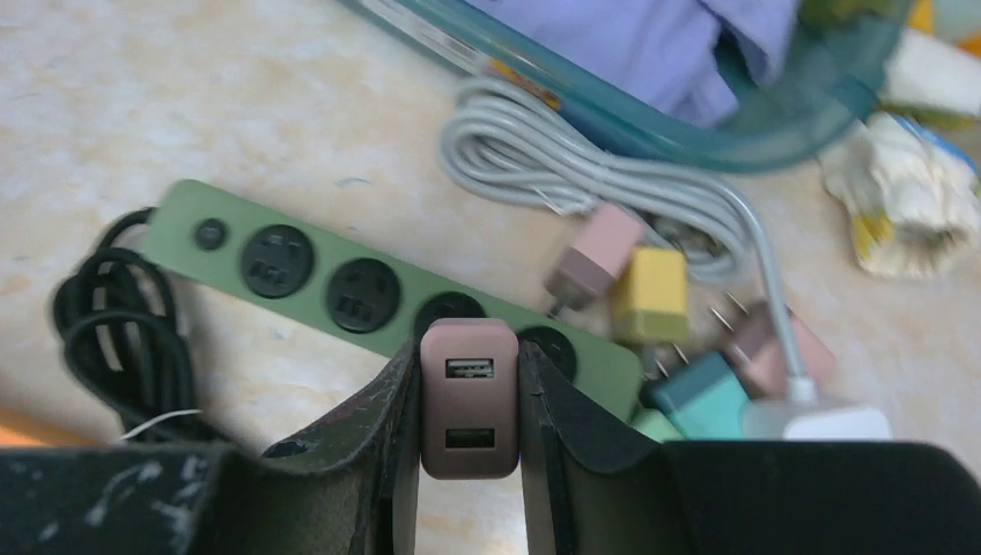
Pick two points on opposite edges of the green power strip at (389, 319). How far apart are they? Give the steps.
Physical span ~ 4.5 cm
Edges: (376, 353), (411, 265)
Apparent span = sqrt((411 - 376)**2 + (353 - 265)**2) = 95 px
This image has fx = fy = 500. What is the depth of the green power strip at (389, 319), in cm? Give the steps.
Distance from the camera = focal length * physical span / apparent span = 500 * 4.5 / 95 = 23.7 cm
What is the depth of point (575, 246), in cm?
23.8
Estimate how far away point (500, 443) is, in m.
0.127
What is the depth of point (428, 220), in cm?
27.9
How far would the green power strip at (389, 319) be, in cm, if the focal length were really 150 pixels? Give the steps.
Distance from the camera = focal length * physical span / apparent span = 150 * 4.5 / 95 = 7.1 cm
